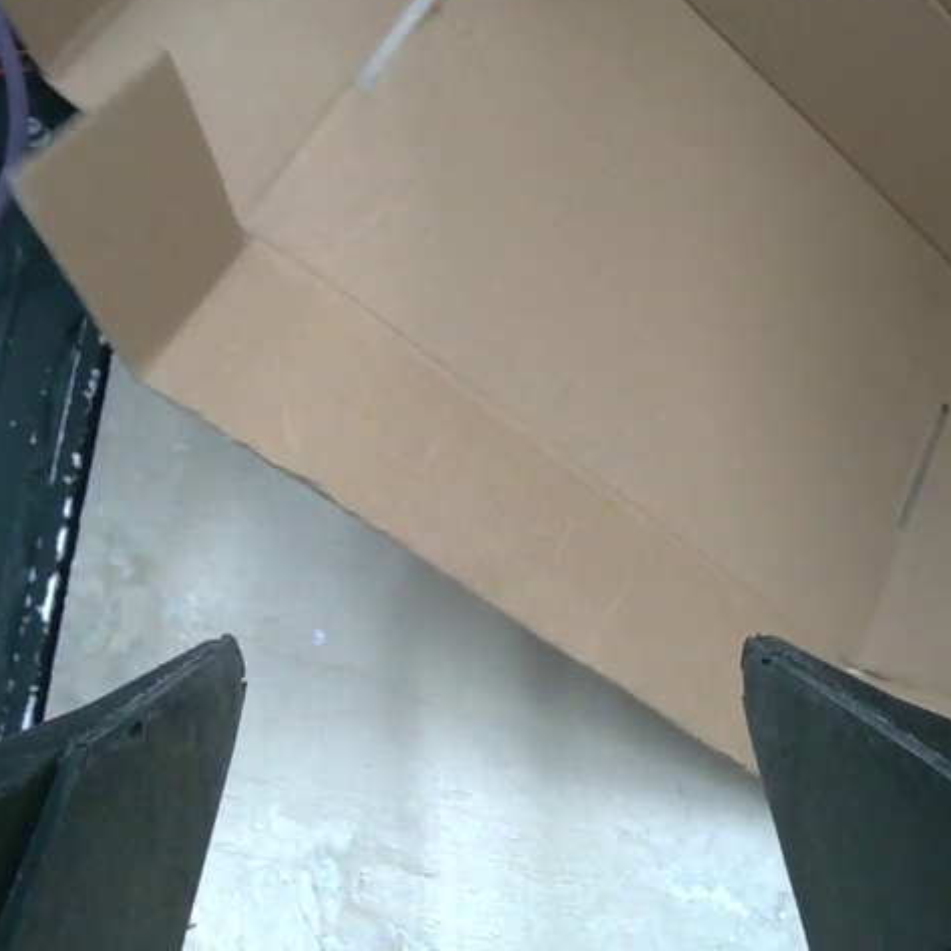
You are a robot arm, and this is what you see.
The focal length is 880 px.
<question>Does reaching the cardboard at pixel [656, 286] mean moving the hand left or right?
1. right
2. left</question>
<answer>1</answer>
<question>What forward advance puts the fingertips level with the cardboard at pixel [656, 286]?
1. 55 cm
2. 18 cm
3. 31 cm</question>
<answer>2</answer>
